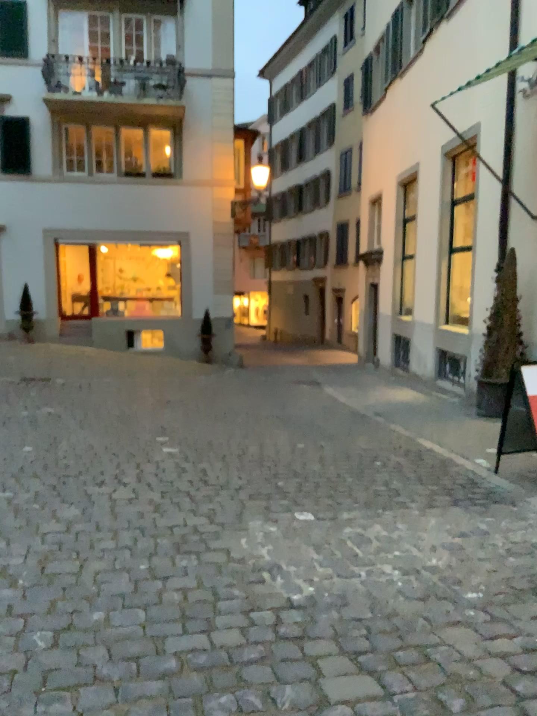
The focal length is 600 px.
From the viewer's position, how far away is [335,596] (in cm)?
281

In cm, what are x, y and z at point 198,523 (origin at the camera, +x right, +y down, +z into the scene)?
(-41, 103, 360)

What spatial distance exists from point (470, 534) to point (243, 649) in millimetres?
2006

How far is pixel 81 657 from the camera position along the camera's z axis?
2.20 m

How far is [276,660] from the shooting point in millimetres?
2256

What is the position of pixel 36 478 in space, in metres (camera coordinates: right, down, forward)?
(-1.65, 0.91, 4.30)

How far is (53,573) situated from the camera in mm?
2852

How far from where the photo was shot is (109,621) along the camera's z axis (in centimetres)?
245

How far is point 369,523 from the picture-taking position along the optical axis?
383 centimetres

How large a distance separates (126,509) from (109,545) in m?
0.57

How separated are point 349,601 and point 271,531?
0.86 m

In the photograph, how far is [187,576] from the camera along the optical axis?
9.49 ft

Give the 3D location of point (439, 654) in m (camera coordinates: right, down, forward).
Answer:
(0.67, 1.19, 2.37)

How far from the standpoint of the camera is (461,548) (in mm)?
3547

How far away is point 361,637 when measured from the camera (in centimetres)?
245
